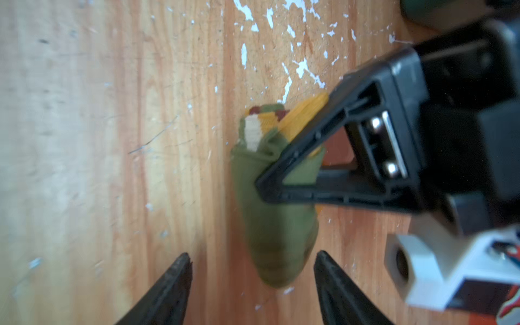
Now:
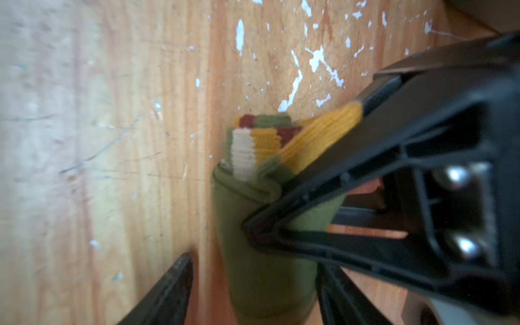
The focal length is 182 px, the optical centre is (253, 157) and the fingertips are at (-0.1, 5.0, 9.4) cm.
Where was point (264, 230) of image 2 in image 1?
[270, 184]
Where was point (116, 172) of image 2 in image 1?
[163, 154]
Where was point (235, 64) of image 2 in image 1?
[241, 75]
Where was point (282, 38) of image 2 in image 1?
[274, 54]
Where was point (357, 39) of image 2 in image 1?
[333, 51]
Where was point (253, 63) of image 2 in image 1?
[254, 73]
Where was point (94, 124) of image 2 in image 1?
[149, 120]
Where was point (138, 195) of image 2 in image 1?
[177, 171]
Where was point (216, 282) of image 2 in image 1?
[234, 244]
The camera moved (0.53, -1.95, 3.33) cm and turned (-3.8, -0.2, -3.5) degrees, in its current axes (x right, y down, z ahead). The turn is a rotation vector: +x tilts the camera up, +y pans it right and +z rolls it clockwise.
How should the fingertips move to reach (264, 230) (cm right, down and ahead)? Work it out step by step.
Same point in image 1: (270, 184)
Lens distortion: small
Without the rotation = (270, 184) rotated by (3.8, 0.2, 3.5) degrees = (269, 173)
Parallax in y = 173 − 230 = -57 px
Pixels from centre = 173 − 157 = 16 px
Depth = (focal length × move down − pixels from centre × move ahead) ÷ parallax = (182 × (-1.95) − 16 × 3.33) ÷ (-57) = (-354.9 − 53.28) ÷ (-57) = -408.18 ÷ (-57) = 7.2 cm
Right of the camera ≈ 0.4 cm
Down from the camera ≈ 2.7 cm
From the fingertips = (right, down, depth) − fingertips = (0.4, 2.7, 7.2) − (-0.1, 5.0, 9.4) = (0.5, -2.3, -2.2) cm
Between the fingers? no
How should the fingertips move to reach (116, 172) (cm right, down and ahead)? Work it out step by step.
Same point in image 1: (163, 154)
Lens distortion: small
Without the rotation = (163, 154) rotated by (3.8, 0.2, 3.5) degrees = (164, 136)
Parallax in x = 164 − 116 = 48 px
Pixels from centre = 164 − 253 = -89 px
Depth = (focal length × move right − pixels from centre × move ahead) ÷ parallax = (182 × 0.53 − (-89) × 3.33) ÷ 48 = (96.46 − (-296.37)) ÷ 48 = 392.83 ÷ 48 = 8.2 cm
Right of the camera = (x − centre x) × depth ÷ focal length = (116 − 253) × 8.2 ÷ 182 = -6.2 cm
Down from the camera = (y − centre y) × depth ÷ focal length = (172 − 157) × 8.2 ÷ 182 = 0.7 cm
From the fingertips = (right, down, depth) − fingertips = (-6.2, 0.7, 8.2) − (-0.1, 5.0, 9.4) = (-6.1, -4.3, -1.2) cm
Between the fingers? no
